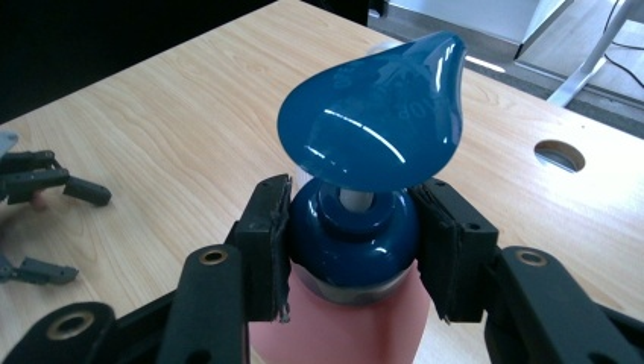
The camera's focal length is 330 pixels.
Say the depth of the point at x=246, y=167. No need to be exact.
Approximately 37 cm

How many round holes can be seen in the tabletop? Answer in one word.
One

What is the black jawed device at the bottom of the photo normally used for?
Gripping and holding objects

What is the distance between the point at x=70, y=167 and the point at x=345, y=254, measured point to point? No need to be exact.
Approximately 43 cm

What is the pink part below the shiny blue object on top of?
The pink part is on top of a light wooden table.

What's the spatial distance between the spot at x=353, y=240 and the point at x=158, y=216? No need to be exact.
Approximately 31 cm

